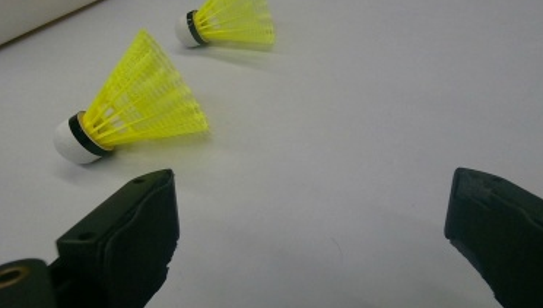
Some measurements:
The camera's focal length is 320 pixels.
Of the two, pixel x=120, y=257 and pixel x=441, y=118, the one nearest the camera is pixel x=120, y=257.
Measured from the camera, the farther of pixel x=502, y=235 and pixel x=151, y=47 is pixel x=151, y=47.
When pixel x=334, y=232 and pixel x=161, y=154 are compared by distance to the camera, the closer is pixel x=334, y=232.
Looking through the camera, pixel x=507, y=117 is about 0.187 m away.
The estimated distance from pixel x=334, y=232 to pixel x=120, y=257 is 0.102 m.
